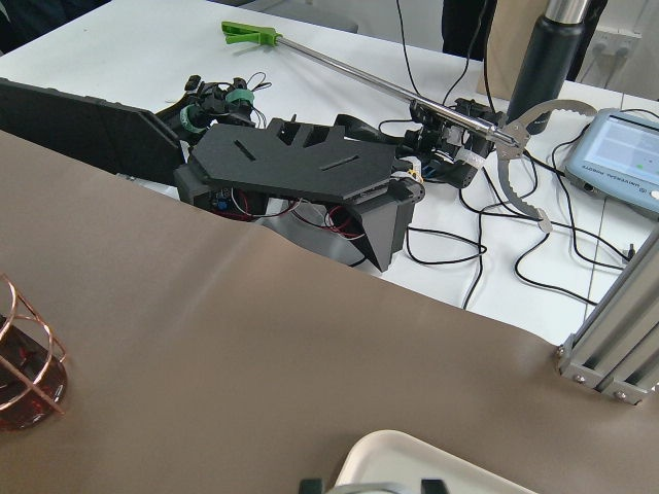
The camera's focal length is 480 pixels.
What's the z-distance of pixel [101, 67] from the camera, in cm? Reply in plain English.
From the viewpoint of this photo, pixel [101, 67] is 97.1 cm away.
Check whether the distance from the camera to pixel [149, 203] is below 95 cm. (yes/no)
yes
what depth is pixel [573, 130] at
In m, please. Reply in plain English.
The z-distance from the camera to pixel [573, 130] is 0.826 m.
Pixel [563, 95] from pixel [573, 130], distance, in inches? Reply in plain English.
distance from pixel [563, 95] to pixel [573, 130] is roughly 4.3 in
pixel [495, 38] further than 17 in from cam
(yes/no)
yes
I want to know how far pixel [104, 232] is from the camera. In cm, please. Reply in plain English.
Pixel [104, 232] has a depth from the camera of 52.5 cm.
